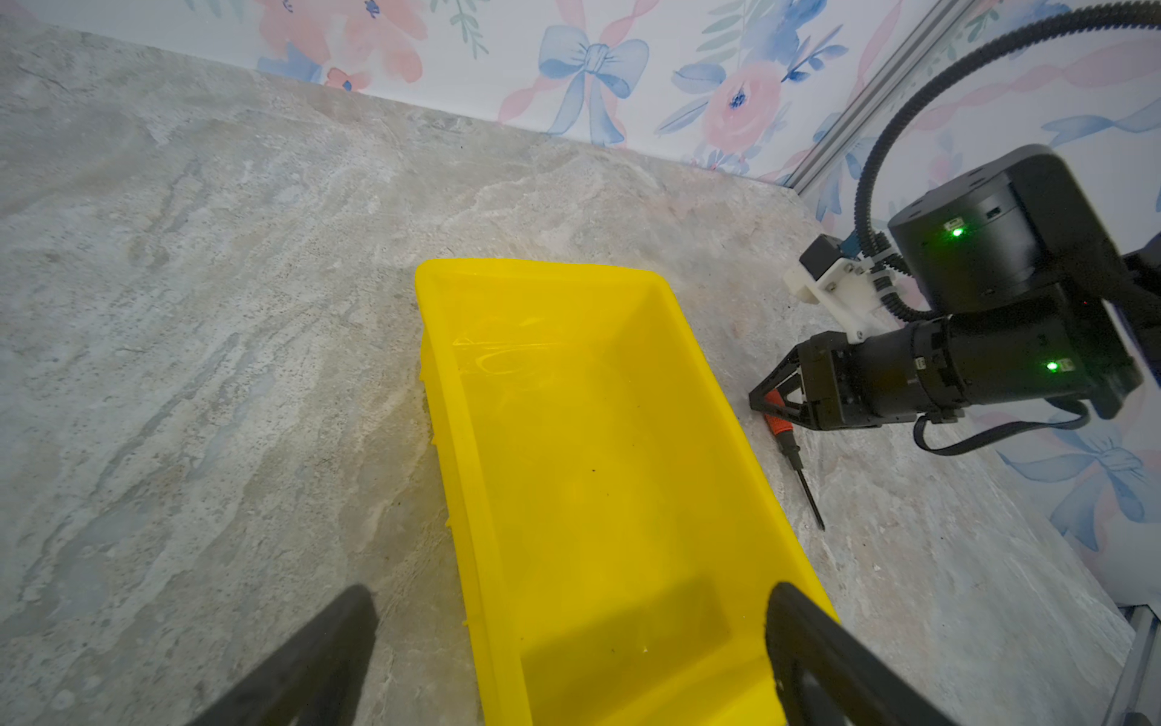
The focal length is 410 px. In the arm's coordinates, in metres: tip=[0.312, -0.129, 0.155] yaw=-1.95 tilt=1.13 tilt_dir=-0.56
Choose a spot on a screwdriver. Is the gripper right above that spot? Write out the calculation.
Screwdriver: pixel (780, 427)
Where the gripper would land: (498, 636)
Gap right in the image ≈ 0.261 m
Gap up in the image ≈ 0.163 m
Image right, in the arm's axes = (cos(yaw), sin(yaw)) = (cos(-1.95), sin(-1.95)) = (-0.370, -0.929)
Image up, in the arm's axes = (-sin(yaw), cos(yaw)) = (0.929, -0.370)
Move = gap right × image right + gap up × image up = 0.261 × (-0.370, -0.929) + 0.163 × (0.929, -0.370) = (0.055, -0.303) m
Goal = tip + move = (0.312, -0.129) + (0.055, -0.303) = (0.367, -0.432) m
Length of the move = √(0.055² + (-0.303)²) = 0.308 m
Lined up (within 0.02 m)? 0.308 ≥ 0.02, so no
